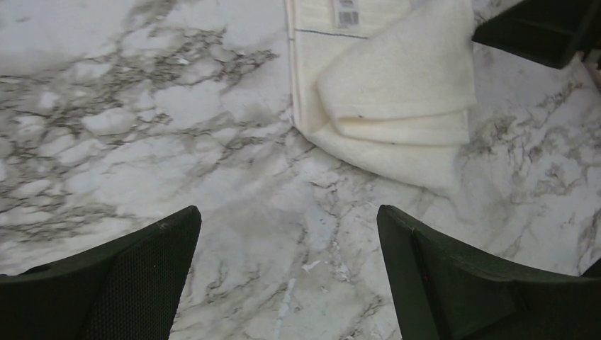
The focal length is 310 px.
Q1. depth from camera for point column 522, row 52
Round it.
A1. Point column 522, row 52 sits about 25 centimeters away.

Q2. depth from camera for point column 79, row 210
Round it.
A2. Point column 79, row 210 sits about 24 centimeters away.

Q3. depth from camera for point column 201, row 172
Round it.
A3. Point column 201, row 172 sits about 27 centimeters away.

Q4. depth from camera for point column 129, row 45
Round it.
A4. Point column 129, row 45 sits about 27 centimeters away.

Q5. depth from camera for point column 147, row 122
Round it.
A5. Point column 147, row 122 sits about 27 centimeters away.

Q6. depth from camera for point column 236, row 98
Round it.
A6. Point column 236, row 98 sits about 29 centimeters away.

